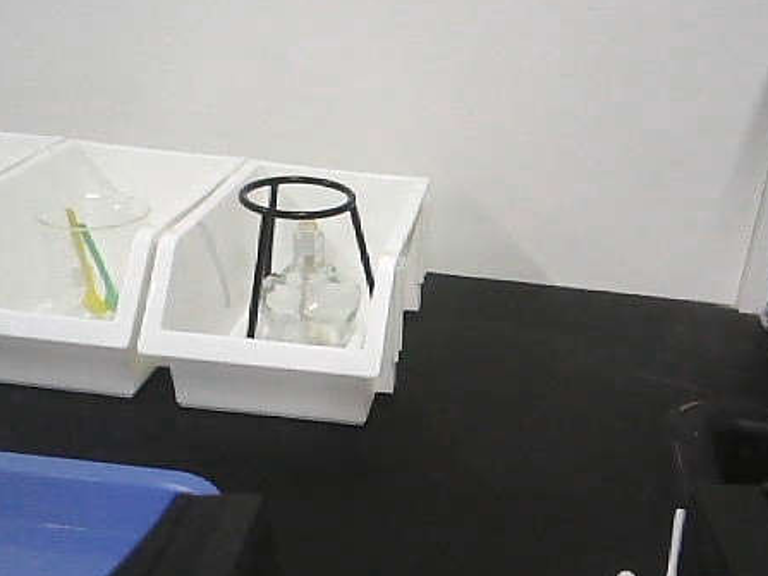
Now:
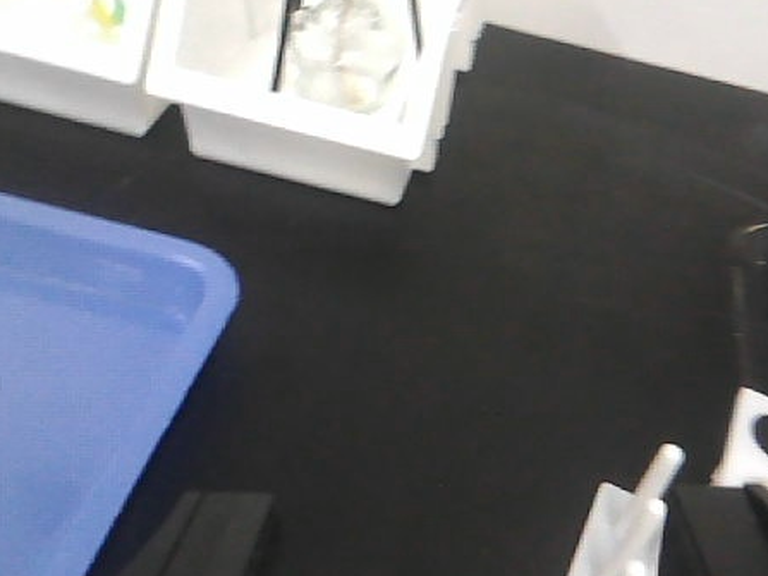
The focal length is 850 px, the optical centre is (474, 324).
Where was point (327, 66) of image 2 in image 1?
[294, 317]
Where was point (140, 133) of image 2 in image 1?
[130, 394]
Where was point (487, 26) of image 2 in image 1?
[429, 274]
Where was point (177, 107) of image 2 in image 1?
[164, 368]
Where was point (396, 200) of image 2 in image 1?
[362, 419]
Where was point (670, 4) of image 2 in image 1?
[582, 238]
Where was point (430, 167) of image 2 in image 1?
[391, 389]
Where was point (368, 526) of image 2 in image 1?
out of view
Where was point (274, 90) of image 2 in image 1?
[249, 338]
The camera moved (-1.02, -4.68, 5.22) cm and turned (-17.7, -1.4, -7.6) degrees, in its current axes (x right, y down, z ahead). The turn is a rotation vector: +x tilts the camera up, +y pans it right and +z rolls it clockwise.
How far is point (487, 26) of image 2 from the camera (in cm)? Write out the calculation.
Same point in image 1: (429, 274)
Lens distortion: small
Without the rotation = (429, 274) rotated by (17.7, 1.4, 7.6) degrees = (473, -7)
Shift in y = -7 - 26 = -33 px
Pixels from centre = -7 - 324 = -331 px
Depth = (focal length * move down - pixels from centre * move ahead) / shift = (850 * (-4.68) - (-331) * 5.22) / (-33) = (-3978 - (-1727.82)) / (-33) = -2250.18 / (-33) = 68.2 cm
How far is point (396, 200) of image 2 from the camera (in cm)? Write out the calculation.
Same point in image 1: (362, 419)
Lens distortion: small
Without the rotation = (362, 419) rotated by (17.7, 1.4, 7.6) degrees = (388, 140)
Shift in y = 140 - 200 = -60 px
Pixels from centre = 140 - 324 = -184 px
Depth = (focal length * move down - pixels from centre * move ahead) / shift = (850 * (-4.68) - (-184) * 5.22) / (-60) = (-3978 - (-960.48)) / (-60) = -3017.52 / (-60) = 50.3 cm
